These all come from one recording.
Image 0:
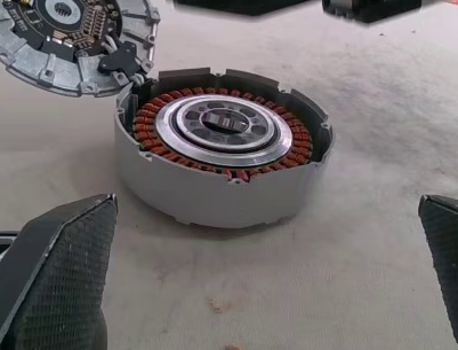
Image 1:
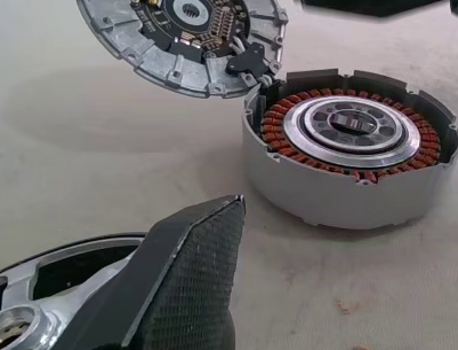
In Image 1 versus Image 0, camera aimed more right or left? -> Left.
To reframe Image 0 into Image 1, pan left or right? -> Left.
